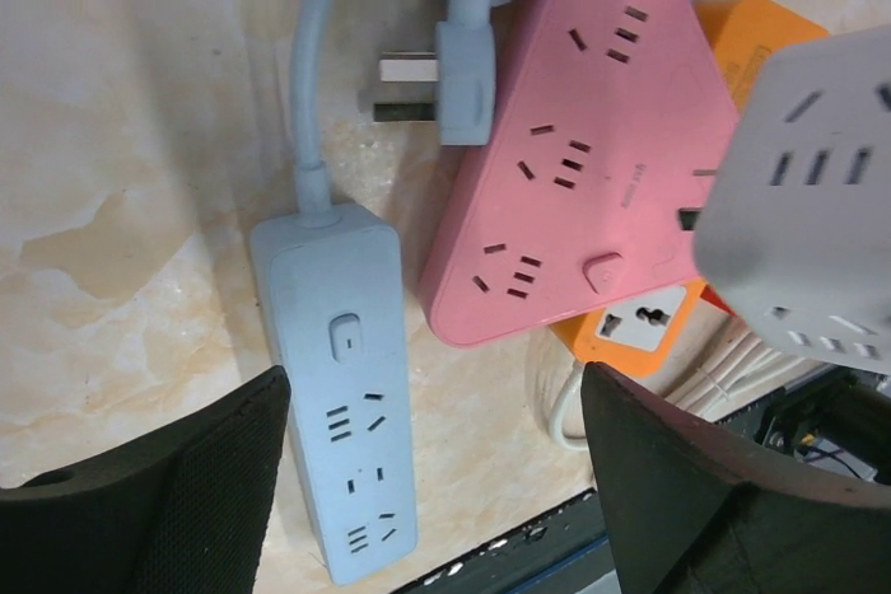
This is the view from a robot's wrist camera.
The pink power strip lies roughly 7.4 centimeters from the fingertips.
